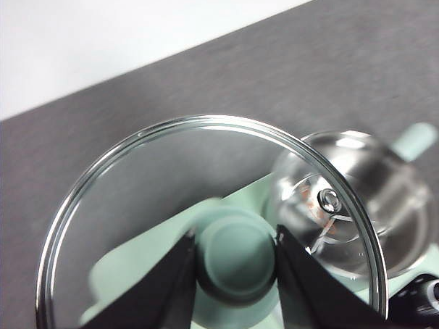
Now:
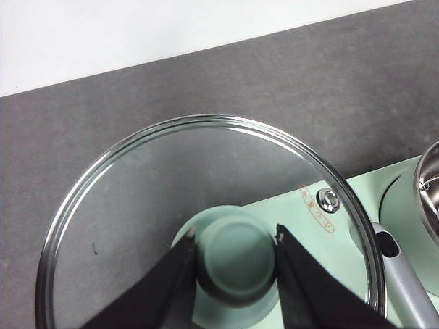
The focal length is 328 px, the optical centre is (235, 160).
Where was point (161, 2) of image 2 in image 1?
[18, 49]
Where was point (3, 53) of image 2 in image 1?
out of view
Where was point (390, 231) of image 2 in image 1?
hidden
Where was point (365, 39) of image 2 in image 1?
[245, 54]
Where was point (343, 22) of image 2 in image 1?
[223, 40]
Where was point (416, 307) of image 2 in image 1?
hidden
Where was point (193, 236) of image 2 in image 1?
on the gripper
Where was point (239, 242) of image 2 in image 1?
moved
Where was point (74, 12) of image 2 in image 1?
out of view
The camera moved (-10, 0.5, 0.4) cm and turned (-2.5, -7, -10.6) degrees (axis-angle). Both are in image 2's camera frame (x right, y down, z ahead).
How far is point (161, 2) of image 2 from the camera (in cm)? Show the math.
Match in image 1: (18, 49)
Lens distortion: small
With the camera's turn undone = (18, 49) rotated by (2.5, 7, 10.6) degrees = (92, 8)
Parallax in x = 92 - 161 = -69 px
Pixels from centre = 92 - 235 = -143 px
Depth = (focal length × move right - pixels from centre × move ahead) / parallax = (328 × (-10) - (-143) × 0.4) / (-69) = (-3280 - (-57.2)) / (-69) = -3222.8 / (-69) = 46.7 cm
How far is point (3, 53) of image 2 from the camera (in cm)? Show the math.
Match in image 1: out of view, so can't triangulate
Depth ≈ 44.7 cm
